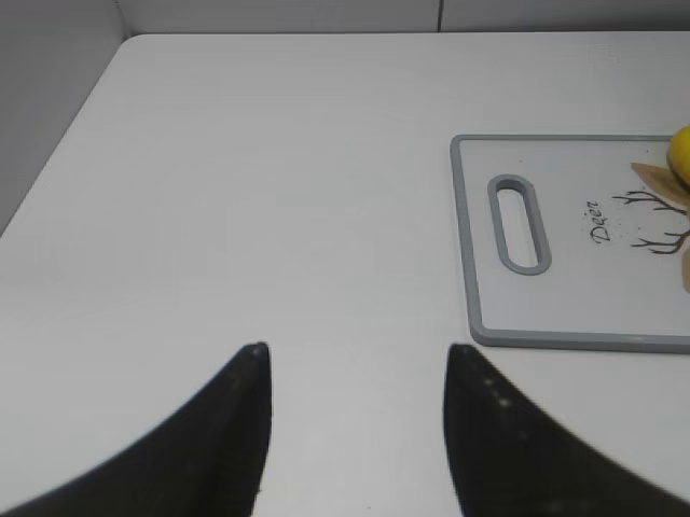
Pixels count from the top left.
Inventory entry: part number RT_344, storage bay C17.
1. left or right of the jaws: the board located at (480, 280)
Right.
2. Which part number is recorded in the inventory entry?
The recorded part number is RT_344.
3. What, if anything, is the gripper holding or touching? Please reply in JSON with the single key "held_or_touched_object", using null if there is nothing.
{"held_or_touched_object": null}
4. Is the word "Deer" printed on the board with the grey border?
Yes, the word "Deer" is printed on the board.
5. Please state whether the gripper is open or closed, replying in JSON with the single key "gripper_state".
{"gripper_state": "open"}
